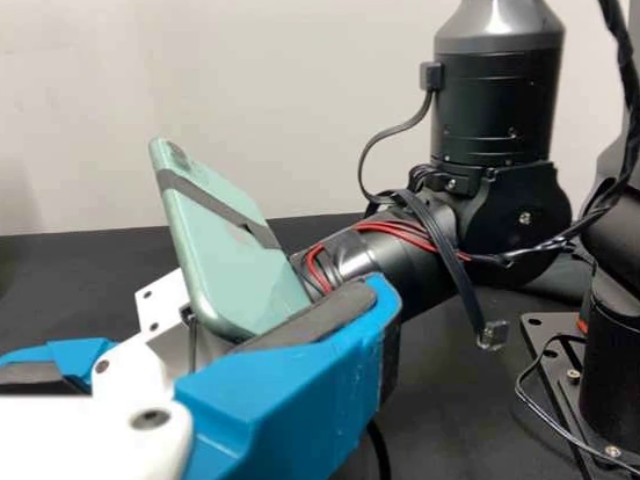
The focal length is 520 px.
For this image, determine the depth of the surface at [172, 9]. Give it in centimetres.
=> 67.6 centimeters
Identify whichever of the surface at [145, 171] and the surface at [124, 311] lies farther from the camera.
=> the surface at [145, 171]
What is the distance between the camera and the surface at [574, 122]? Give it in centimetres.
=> 70.4 centimeters
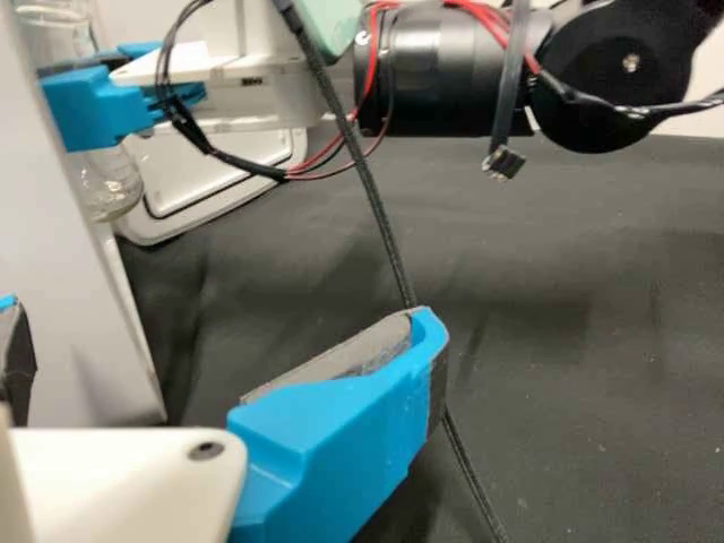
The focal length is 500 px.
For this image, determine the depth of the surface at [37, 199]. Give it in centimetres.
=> 20.3 centimeters
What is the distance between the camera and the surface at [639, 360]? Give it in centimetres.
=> 33.2 centimeters
